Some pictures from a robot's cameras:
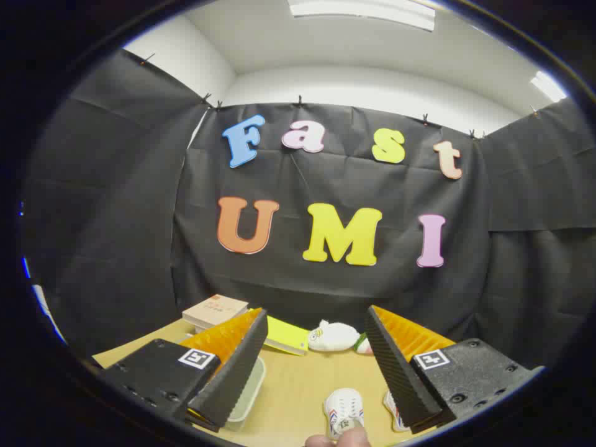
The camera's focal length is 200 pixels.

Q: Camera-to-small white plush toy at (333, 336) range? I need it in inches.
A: 22.6in.
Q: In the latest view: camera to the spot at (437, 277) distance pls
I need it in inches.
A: 30.0in.
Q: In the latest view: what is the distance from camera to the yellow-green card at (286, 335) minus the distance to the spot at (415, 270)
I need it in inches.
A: -7.9in.
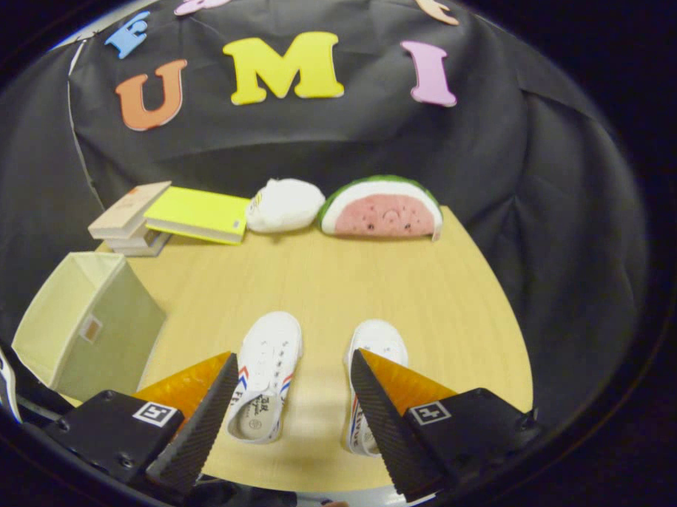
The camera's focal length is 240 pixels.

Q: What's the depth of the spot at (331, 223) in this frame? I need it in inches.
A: 21.0in.
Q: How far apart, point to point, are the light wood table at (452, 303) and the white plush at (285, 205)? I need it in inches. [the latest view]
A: 16.1in.
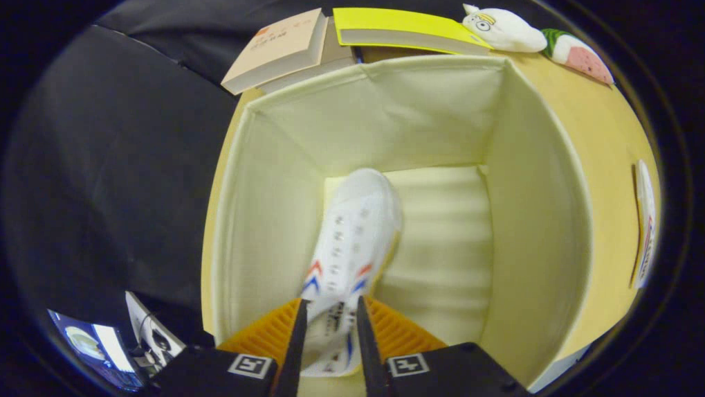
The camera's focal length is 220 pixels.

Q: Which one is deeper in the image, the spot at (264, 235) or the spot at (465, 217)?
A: The spot at (465, 217).
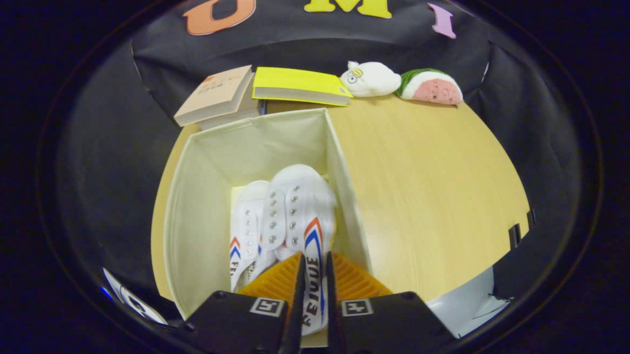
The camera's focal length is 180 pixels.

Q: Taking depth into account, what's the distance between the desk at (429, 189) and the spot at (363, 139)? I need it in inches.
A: 7.9in.
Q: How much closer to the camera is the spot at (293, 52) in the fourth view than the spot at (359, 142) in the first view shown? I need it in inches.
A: 16.1in.
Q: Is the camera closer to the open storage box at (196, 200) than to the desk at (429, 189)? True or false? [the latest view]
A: True.
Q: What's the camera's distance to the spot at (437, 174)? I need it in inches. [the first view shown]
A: 32.1in.
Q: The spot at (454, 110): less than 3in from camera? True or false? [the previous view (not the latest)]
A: False.
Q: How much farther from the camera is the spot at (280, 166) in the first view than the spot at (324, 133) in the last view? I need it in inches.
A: 28.7in.
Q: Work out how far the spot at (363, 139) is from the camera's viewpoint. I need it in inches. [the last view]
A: 15.4in.
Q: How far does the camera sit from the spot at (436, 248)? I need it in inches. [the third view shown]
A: 8.1in.
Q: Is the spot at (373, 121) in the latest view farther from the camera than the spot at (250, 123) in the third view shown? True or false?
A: True.
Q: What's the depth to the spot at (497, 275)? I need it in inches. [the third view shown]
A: 6.4in.
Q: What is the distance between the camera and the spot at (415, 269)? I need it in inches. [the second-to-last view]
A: 8.1in.
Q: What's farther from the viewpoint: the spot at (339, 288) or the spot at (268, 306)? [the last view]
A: The spot at (339, 288).
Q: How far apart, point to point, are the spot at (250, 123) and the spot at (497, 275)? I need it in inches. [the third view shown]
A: 9.9in.
